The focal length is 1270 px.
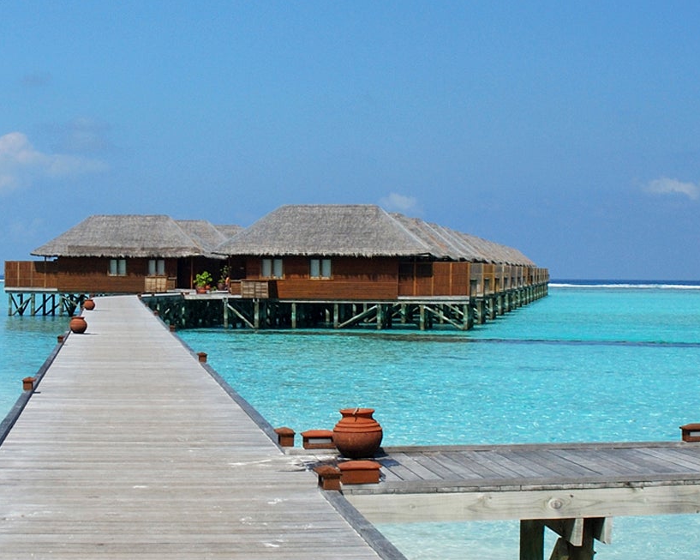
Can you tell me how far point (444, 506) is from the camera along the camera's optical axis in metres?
7.30

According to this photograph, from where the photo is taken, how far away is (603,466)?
818cm

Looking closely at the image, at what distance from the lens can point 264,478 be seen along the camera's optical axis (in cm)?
786

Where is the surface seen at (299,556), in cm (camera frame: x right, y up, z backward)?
(-23, -126, -584)

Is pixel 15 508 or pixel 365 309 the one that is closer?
pixel 15 508

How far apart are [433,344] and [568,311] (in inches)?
1476

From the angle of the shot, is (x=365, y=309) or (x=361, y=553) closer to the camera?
(x=361, y=553)

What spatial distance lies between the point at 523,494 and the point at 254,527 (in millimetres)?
1790

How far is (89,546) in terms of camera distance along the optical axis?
19.8 ft

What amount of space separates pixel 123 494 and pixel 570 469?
2.78 m

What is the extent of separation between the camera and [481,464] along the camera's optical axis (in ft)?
27.3

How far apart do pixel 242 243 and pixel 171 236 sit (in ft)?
20.8

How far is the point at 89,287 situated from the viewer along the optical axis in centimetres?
5289

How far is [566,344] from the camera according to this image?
147 feet

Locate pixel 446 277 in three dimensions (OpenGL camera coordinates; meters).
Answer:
(3.71, 0.09, -48.24)

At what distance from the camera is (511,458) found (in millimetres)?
8593

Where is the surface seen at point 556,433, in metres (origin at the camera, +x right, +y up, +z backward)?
(3.46, -2.57, -21.01)

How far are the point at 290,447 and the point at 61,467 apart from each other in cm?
166

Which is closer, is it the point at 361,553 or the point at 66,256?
the point at 361,553

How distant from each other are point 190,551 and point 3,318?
60.3 metres

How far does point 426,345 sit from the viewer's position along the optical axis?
135 ft
